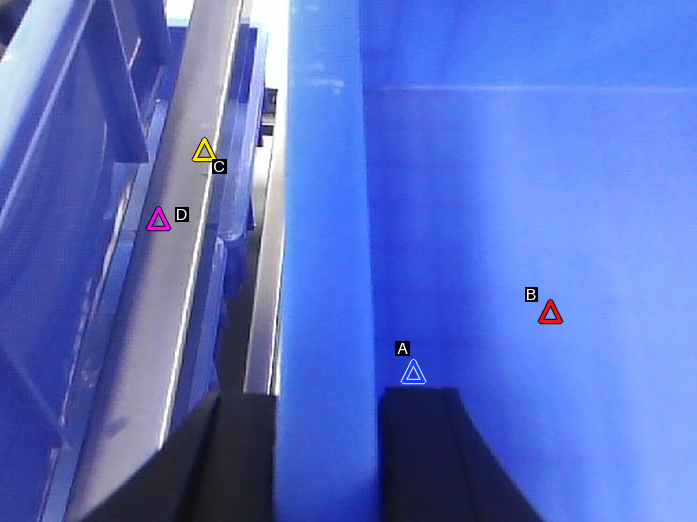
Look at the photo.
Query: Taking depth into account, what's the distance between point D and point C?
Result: ~6 centimeters
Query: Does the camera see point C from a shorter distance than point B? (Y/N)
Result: N
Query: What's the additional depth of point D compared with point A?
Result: ~11 centimeters
